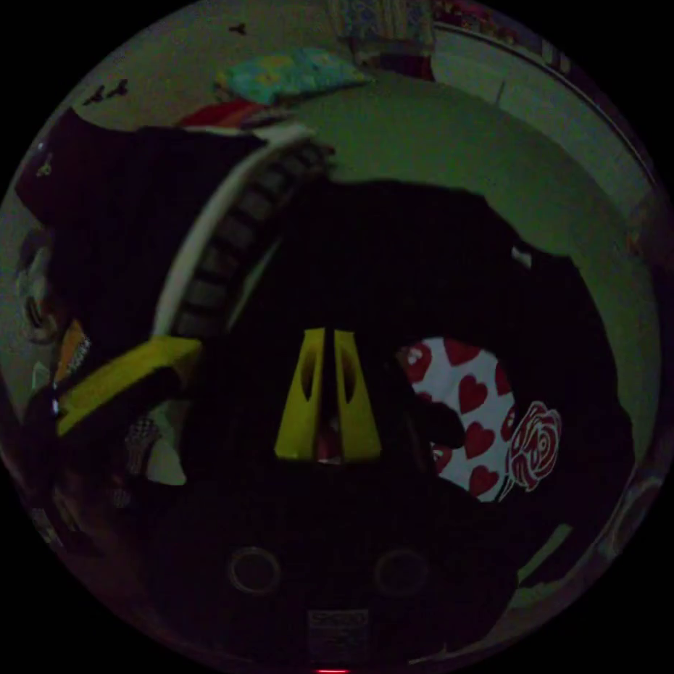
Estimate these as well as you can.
Question: Please tell me the depth of the point at 449,276 as seen from the camera. (in inches)
Answer: 8.8

Question: Guess how far the spot at 205,238 is from the lens. (in inches)
Answer: 6.9

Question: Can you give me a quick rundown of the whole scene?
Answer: It's a dim, round fisheye view with yellow gripper fingers over a pile of dark fabric or clothing on a light greenish surface. A white cloth with a print and a rose graphic show on the right, and another dark item with a pale striped band is on the left. A teal patterned item lies in the background near the top.

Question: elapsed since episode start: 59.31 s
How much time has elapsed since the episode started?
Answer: 59.31 s have elapsed since the episode started.

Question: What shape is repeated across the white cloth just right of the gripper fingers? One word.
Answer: Hearts

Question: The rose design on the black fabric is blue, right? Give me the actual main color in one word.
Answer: Red

